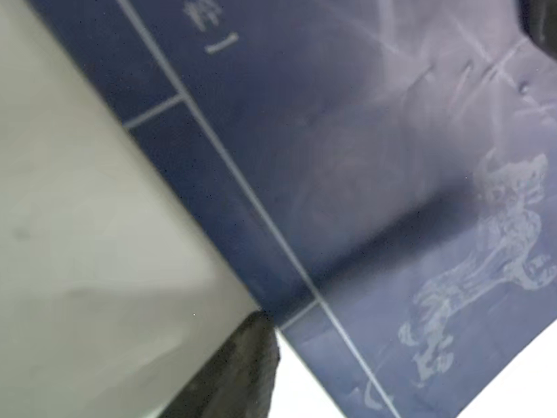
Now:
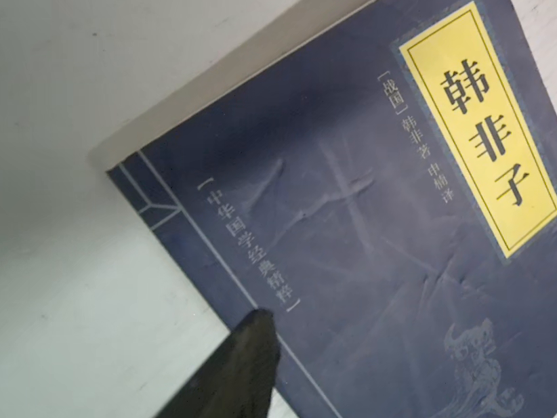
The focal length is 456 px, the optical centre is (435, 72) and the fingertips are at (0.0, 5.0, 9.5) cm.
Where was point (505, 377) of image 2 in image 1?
[543, 239]
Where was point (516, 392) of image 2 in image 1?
[550, 261]
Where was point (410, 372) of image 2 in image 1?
[414, 204]
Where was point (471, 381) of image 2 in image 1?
[498, 236]
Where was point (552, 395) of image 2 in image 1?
out of view
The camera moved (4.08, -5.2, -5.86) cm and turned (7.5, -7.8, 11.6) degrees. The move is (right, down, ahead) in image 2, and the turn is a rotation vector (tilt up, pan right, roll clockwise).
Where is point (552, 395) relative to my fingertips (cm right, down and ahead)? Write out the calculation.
Match in image 1: out of view, so can't triangulate
Depth by eye ≈ 19.6 cm
Right of the camera ≈ 5.1 cm
Down from the camera ≈ 13.0 cm
From the fingertips = (right, down, depth) − fingertips = (5.1, 13.0, 19.6) − (0.0, 5.0, 9.5) = (5.1, 8.0, 10.1) cm
Between the fingers? no
